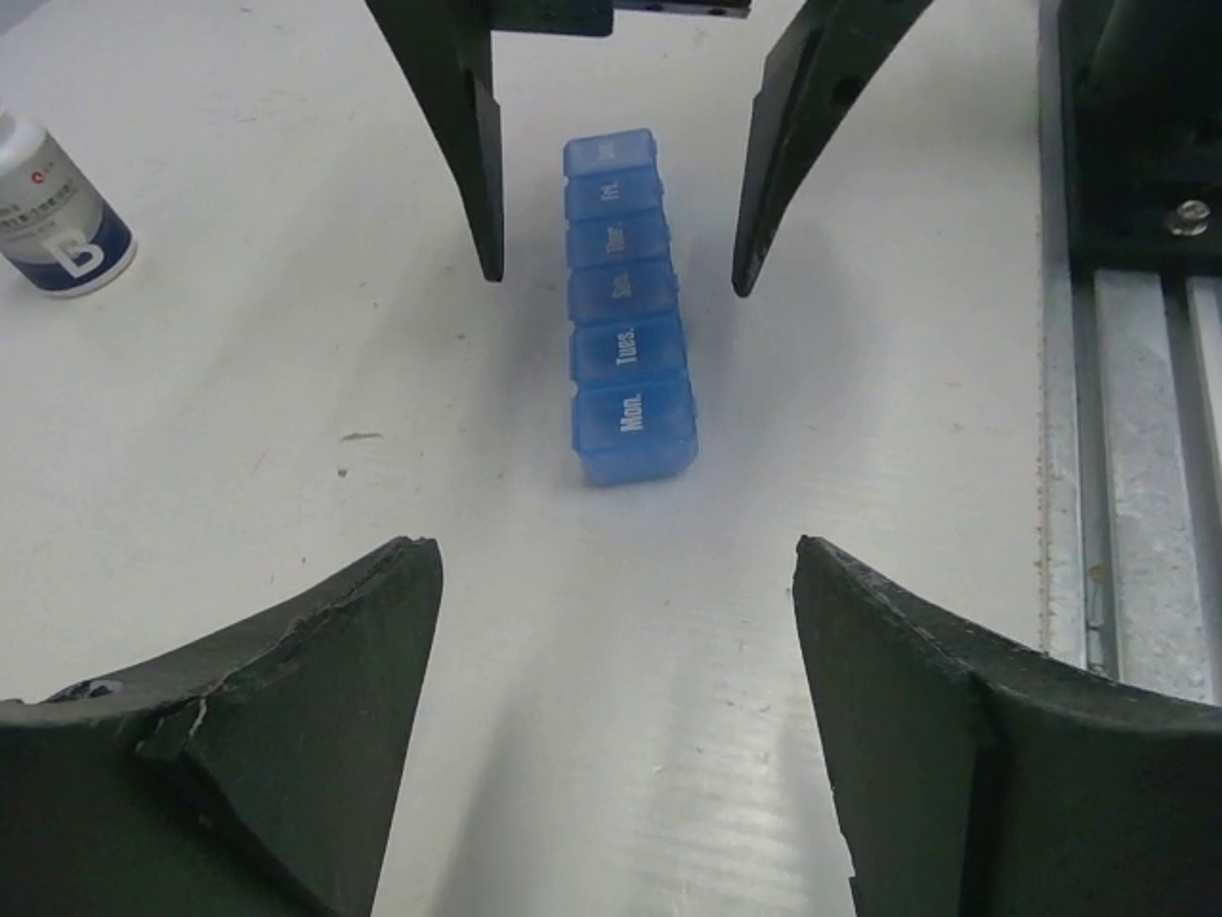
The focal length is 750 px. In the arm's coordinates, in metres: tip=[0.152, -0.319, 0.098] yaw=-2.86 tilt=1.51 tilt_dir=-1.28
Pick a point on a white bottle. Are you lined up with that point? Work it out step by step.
White bottle: at (65, 239)
Going straight down, the gripper lands at: (654, 692)
Error right in the picture ≈ -0.258 m
Error up in the picture ≈ 0.205 m
Picture right, in the arm's axes = (cos(yaw), sin(yaw)) = (cos(-2.86), sin(-2.86)) = (-0.961, -0.278)
Picture up, in the arm's axes = (-sin(yaw), cos(yaw)) = (0.278, -0.961)
Move = error right · picture right + error up · picture up = -0.258 · (-0.961, -0.278) + 0.205 · (0.278, -0.961) = (0.305, -0.125) m
New position = tip + move = (0.152, -0.319) + (0.305, -0.125) = (0.457, -0.444) m
Length of the move = √(0.305² + (-0.125)²) = 0.330 m
Lined up (within 0.02 m)? 0.330 ≥ 0.02, so no
